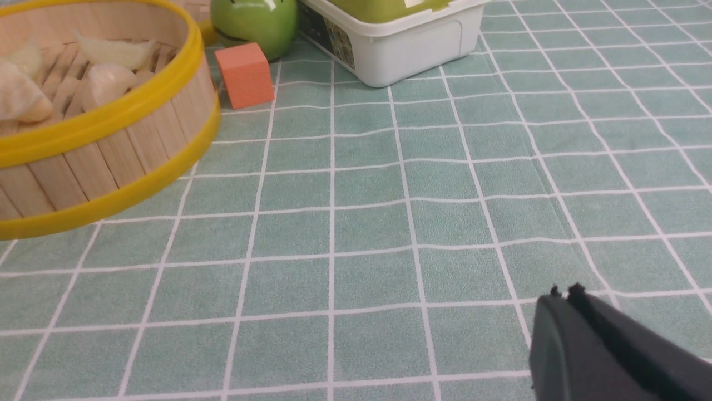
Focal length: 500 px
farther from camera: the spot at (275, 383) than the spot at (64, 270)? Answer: no
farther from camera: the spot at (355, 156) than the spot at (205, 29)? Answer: no
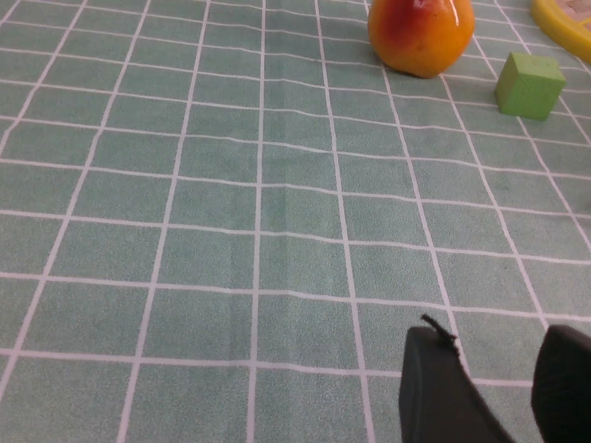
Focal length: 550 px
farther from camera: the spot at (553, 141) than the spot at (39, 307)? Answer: yes
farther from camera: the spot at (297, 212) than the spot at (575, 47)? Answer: no
